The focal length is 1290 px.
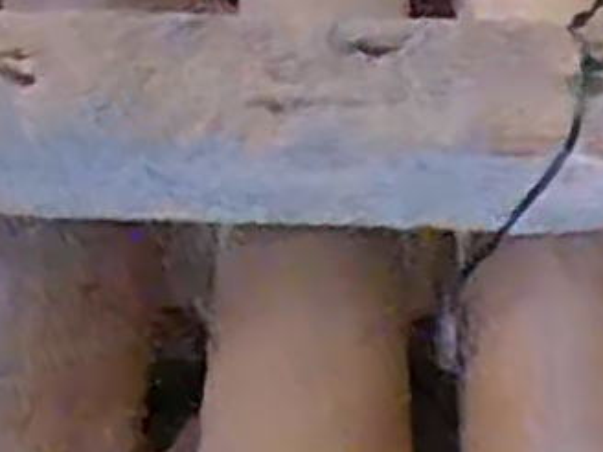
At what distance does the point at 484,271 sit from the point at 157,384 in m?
0.10

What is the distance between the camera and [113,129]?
33.2 cm

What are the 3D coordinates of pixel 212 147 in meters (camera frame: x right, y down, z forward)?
(-0.023, -0.020, 0.332)

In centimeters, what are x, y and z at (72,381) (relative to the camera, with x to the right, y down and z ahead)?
(-6.2, 4.2, 34.5)

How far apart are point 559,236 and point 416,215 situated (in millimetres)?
40

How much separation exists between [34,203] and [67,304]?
3.0cm

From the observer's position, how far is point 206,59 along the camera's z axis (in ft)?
1.12

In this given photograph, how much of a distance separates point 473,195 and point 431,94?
0.095ft

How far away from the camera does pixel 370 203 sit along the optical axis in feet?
1.14

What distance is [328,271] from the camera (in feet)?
1.19

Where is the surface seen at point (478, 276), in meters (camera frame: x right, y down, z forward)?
(0.049, 0.014, 0.357)

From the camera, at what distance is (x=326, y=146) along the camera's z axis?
1.091ft

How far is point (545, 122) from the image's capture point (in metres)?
0.34

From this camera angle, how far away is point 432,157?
33.4cm

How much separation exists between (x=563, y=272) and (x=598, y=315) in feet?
0.05

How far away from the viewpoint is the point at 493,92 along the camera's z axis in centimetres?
34.1

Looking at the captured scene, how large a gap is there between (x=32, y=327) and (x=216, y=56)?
0.294 feet

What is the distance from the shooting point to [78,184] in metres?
0.34
